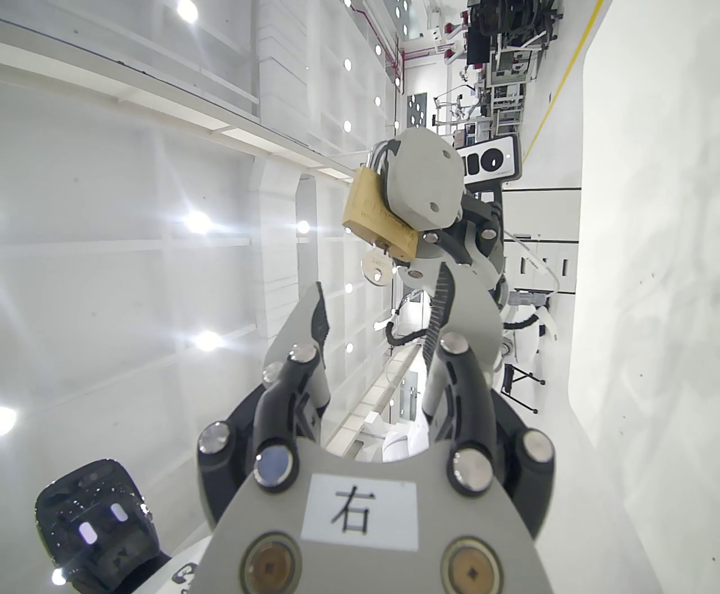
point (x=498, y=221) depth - 15.7 cm
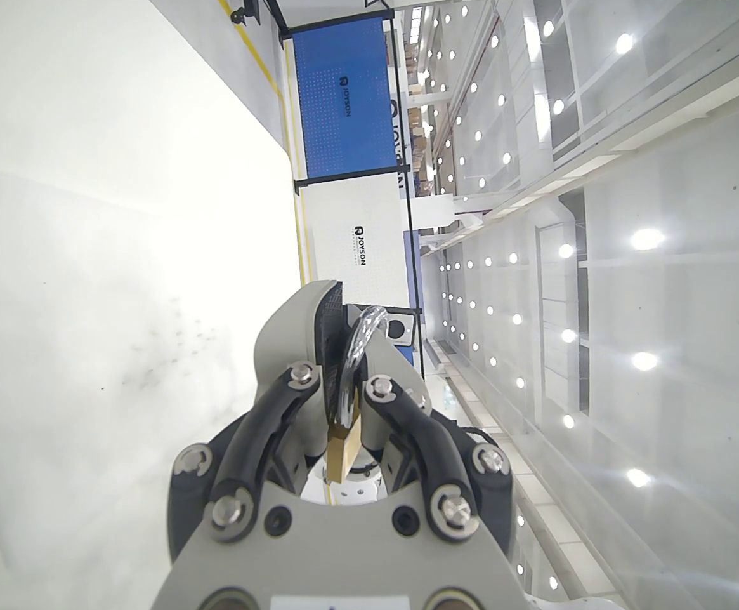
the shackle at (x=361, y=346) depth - 11.4 cm
